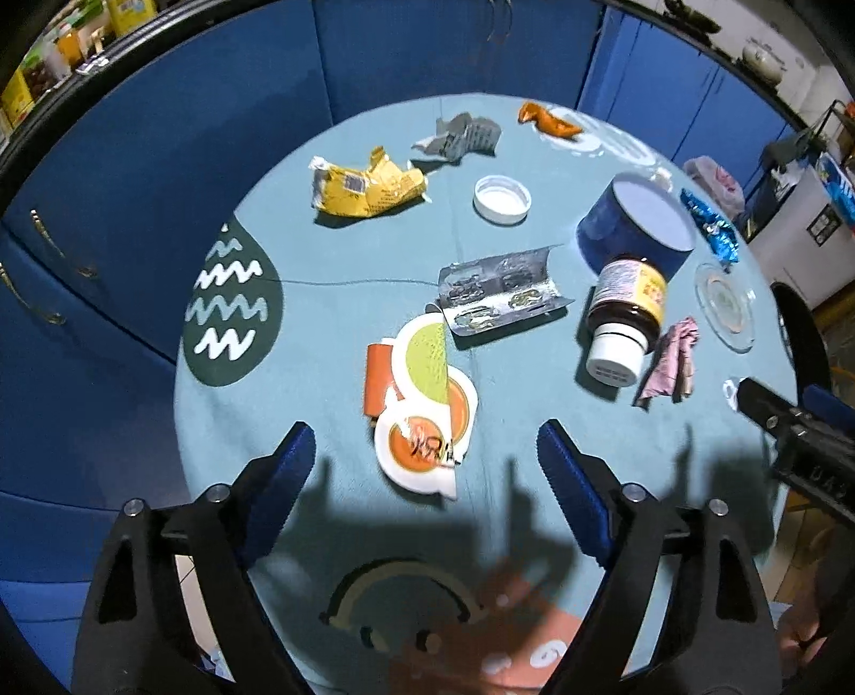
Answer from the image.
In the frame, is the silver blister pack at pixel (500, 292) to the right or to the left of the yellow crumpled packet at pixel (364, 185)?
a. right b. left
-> a. right
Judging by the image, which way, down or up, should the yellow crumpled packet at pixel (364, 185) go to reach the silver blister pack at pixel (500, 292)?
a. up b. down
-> b. down
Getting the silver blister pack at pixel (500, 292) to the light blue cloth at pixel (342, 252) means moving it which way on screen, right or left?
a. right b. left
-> b. left
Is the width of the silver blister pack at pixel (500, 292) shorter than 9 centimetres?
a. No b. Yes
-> b. Yes
